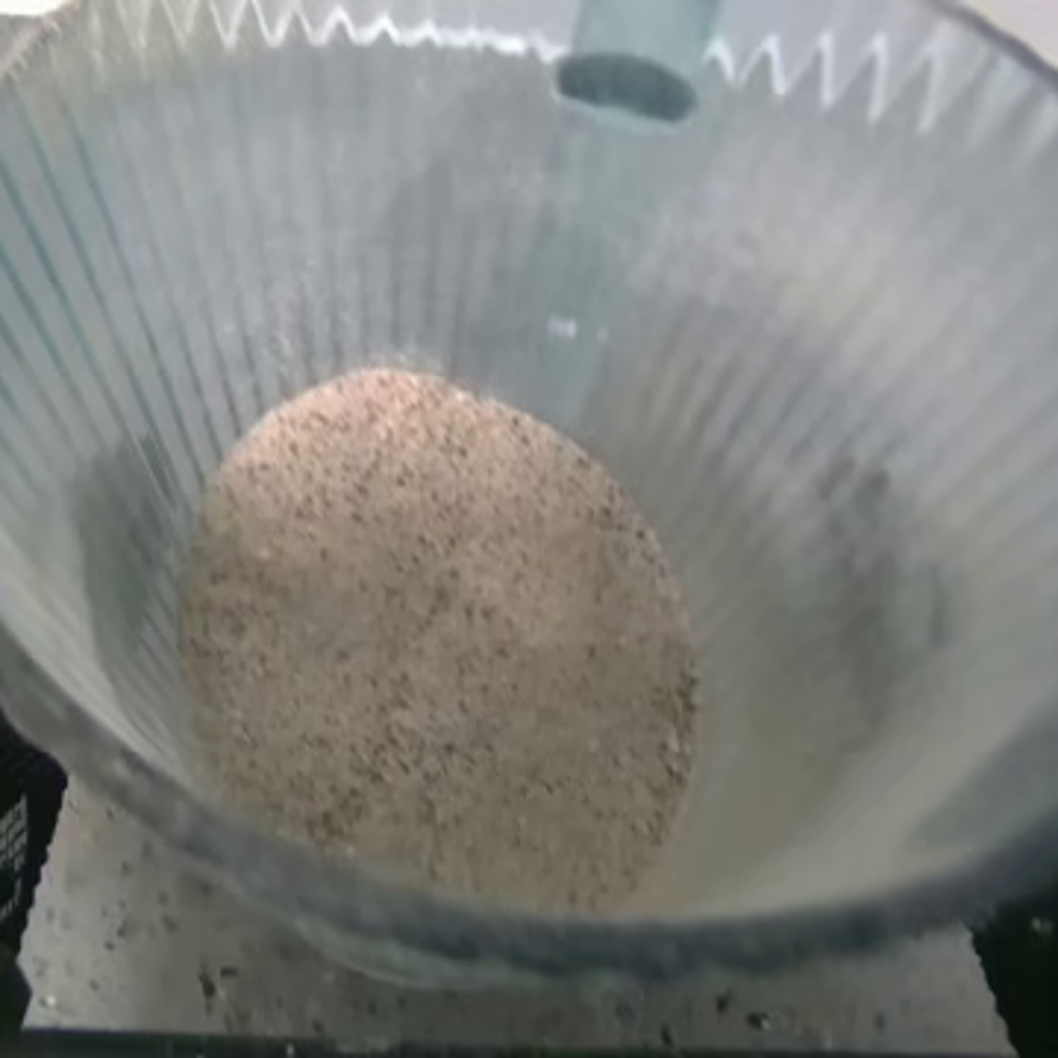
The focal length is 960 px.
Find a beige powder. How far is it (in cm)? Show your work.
Pixel: (439, 627)
Opposite edges: (194, 544), (689, 730)
Apparent size = √((689 − 194)² + (730 − 544)²) = 529 px
Physical size ≈ 8.8 cm
Depth = focal length × physical size / apparent size = 960 × 8.8 / 529 = 16.0 cm
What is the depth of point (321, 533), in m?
0.17
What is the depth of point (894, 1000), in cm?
13.8
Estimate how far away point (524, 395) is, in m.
0.18
